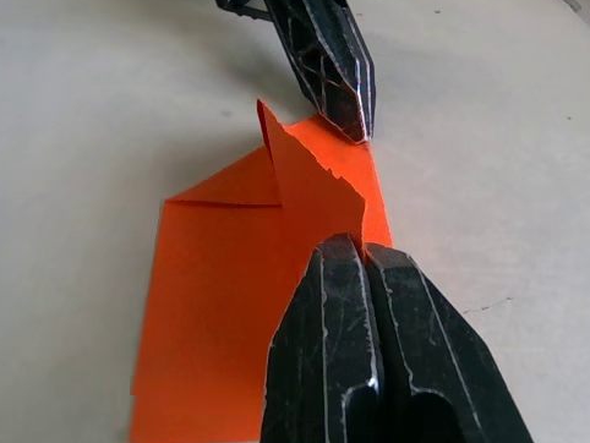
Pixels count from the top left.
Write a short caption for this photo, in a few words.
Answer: Robot grippers handling folded orange paper
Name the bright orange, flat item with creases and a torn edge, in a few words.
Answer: Folded sheet of paper
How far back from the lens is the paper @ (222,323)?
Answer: 11.8 centimeters
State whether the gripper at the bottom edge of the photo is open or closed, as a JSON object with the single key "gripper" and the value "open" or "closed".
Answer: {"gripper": "closed"}
